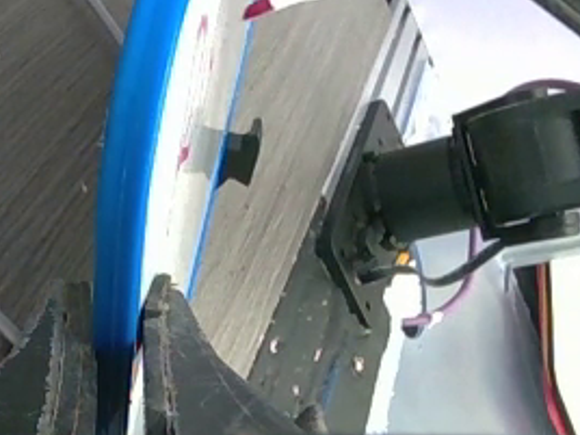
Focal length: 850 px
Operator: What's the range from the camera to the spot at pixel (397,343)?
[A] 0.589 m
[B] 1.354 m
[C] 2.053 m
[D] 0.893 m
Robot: [A]
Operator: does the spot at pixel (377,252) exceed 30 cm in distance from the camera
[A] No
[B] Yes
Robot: [B]
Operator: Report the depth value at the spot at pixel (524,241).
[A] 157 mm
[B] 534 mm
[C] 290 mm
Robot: [B]
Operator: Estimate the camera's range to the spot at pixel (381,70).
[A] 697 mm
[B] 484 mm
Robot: [A]
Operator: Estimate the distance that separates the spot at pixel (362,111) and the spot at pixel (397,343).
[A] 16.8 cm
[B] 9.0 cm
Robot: [A]
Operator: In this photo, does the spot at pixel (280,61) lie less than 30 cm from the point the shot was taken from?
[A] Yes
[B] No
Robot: [B]
